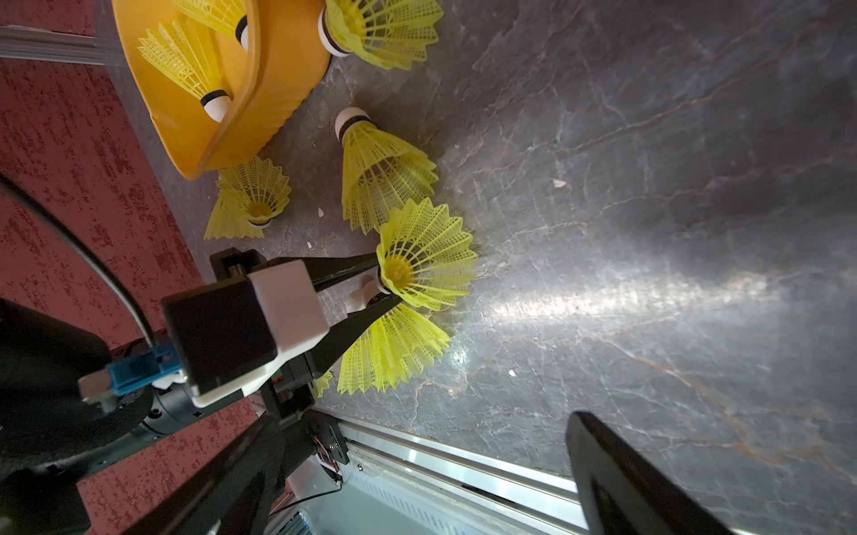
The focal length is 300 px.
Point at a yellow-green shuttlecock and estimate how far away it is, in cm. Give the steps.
Position in the image: (388, 171)
Edge pixels: (343, 171), (433, 163)
Size in the image = √((433 − 343)² + (171 − 163)²) = 90 px
Physical size ≈ 5.6 cm
Depth = focal length × physical size ÷ size in the image = 300 × 5.6 ÷ 90 = 18.7 cm
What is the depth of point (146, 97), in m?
0.30
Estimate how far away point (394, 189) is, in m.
0.20
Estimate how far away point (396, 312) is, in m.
0.23
